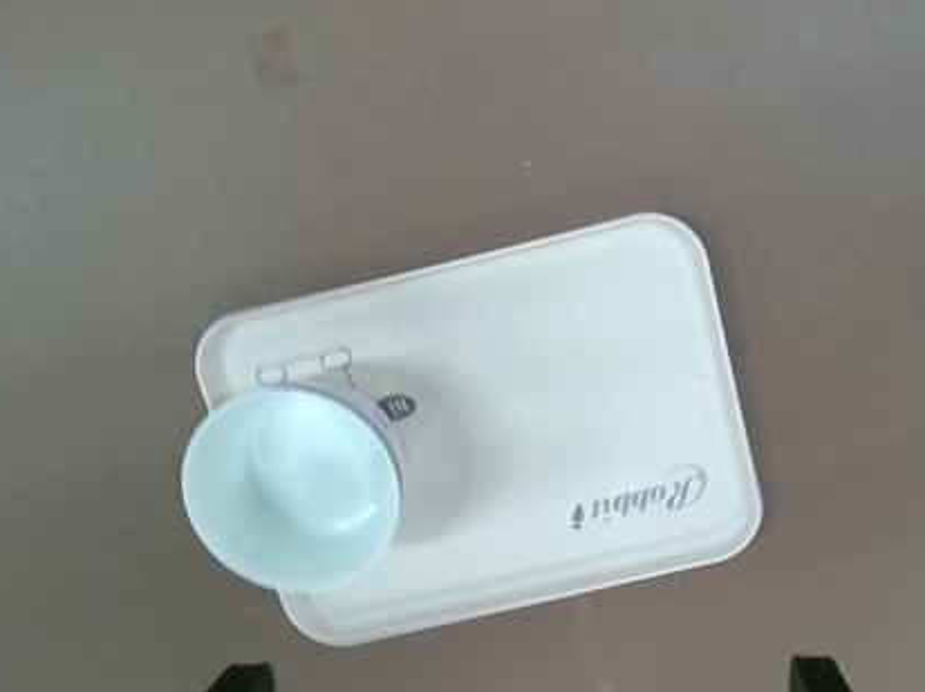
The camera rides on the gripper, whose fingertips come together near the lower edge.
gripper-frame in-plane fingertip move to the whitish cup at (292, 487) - left: 17 cm; down: 5 cm
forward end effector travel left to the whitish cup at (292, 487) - 35 cm
